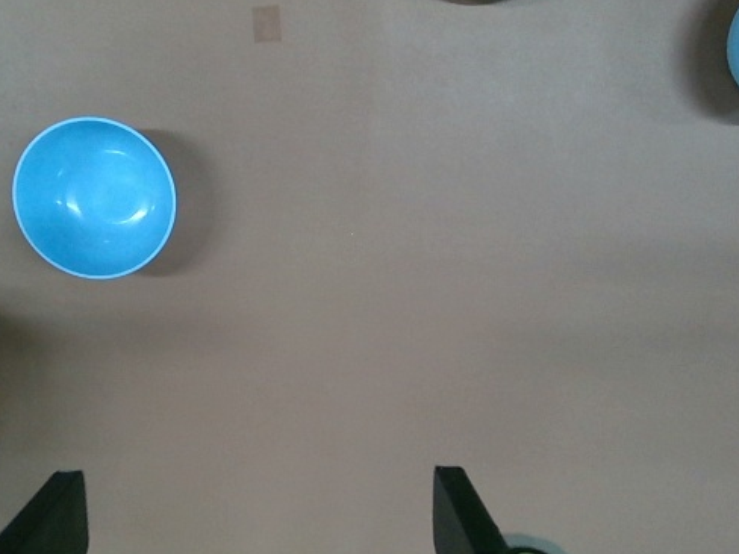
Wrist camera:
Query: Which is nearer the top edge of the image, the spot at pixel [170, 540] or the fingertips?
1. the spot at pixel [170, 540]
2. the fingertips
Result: 2
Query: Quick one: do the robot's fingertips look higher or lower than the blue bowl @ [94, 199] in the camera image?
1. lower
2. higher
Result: 1
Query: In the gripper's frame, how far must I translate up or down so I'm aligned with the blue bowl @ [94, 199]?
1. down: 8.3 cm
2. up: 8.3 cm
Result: 2
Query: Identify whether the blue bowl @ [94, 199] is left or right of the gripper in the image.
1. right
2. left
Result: 2
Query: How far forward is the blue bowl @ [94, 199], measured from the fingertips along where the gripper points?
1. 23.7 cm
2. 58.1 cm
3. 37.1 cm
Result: 3
